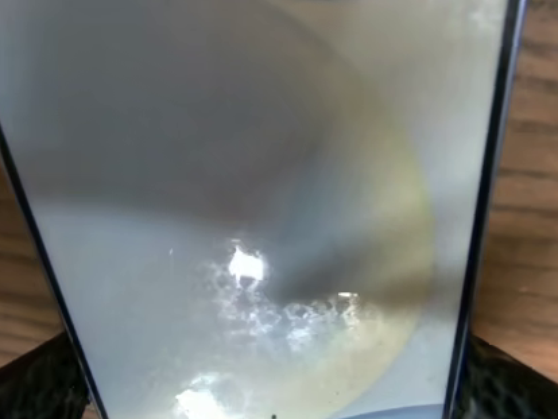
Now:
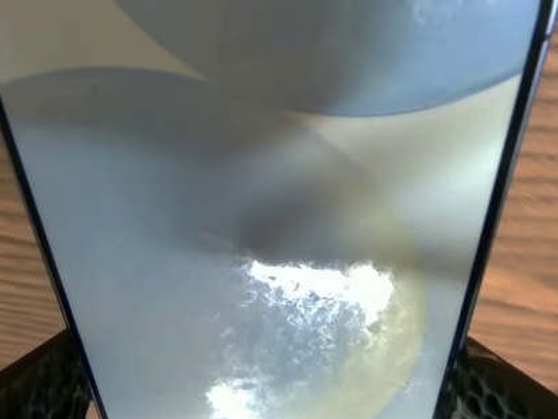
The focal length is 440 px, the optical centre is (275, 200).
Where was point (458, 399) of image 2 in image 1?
on the gripper
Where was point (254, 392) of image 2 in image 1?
out of view
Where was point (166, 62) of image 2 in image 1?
out of view
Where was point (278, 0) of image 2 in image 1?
out of view
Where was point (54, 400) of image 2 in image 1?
on the gripper
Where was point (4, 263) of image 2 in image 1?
out of view
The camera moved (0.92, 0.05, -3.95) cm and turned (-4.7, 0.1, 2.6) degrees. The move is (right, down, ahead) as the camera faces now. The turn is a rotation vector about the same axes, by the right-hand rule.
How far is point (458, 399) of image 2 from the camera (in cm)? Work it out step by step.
Match in image 1: it moves with the camera, so can't triangulate
Estimated depth: about 8.7 cm
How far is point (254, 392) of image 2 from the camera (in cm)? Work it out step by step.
Match in image 1: out of view, so can't triangulate
Estimated depth: about 9.1 cm
